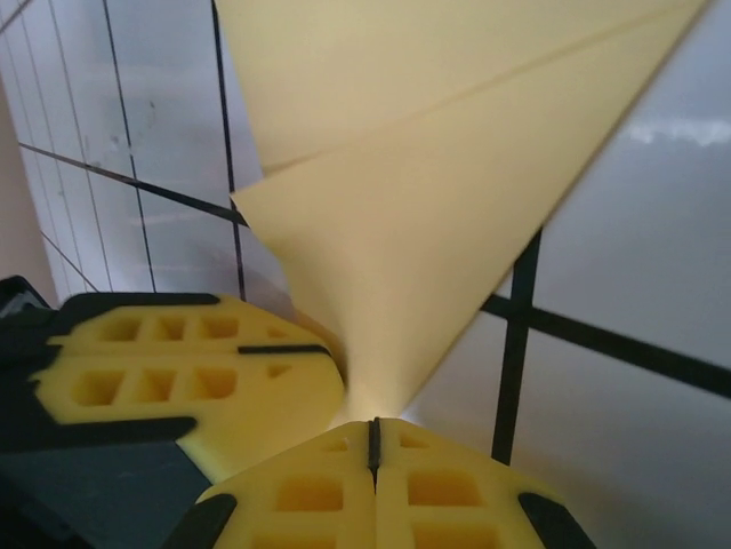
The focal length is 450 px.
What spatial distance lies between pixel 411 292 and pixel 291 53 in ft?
0.201

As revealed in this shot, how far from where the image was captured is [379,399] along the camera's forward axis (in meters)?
0.109

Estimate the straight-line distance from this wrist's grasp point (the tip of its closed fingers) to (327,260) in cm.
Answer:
4.3

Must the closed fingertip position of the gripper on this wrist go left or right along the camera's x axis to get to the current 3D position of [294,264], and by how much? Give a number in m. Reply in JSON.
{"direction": "left", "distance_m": 0.021}

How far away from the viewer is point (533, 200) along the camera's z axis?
0.222ft

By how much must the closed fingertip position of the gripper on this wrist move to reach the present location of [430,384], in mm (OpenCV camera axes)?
(12, -12, 2)

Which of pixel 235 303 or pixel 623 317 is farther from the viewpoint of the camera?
pixel 235 303

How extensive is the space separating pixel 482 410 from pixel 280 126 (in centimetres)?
8.2

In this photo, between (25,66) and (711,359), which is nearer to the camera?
(711,359)

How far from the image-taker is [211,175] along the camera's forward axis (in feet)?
0.490

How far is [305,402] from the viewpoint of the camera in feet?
0.345

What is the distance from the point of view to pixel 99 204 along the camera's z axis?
0.912 ft

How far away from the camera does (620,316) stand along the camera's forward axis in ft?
0.205

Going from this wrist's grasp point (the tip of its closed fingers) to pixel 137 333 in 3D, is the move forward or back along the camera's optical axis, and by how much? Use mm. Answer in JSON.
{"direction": "forward", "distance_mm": 24}

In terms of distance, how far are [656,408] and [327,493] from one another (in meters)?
0.050

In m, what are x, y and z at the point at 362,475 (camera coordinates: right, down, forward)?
(0.000, 0.029, 0.068)

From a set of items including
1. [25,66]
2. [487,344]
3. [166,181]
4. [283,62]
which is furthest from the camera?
[25,66]

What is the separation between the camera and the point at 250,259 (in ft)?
0.467

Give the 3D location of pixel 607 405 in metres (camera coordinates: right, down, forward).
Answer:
(0.036, 0.019, 0.067)

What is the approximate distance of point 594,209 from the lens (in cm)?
6.2

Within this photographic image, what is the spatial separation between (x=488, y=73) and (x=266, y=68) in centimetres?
6.5

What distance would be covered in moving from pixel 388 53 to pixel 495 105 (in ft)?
0.082

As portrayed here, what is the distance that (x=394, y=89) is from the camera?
0.272 feet

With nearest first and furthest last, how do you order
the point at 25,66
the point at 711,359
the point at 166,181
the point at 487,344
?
the point at 711,359
the point at 487,344
the point at 166,181
the point at 25,66

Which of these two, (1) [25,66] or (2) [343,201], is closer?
(2) [343,201]

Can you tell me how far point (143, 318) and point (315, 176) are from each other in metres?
0.058

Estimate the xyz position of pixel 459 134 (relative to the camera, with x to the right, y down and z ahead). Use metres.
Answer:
(0.016, -0.024, 0.075)
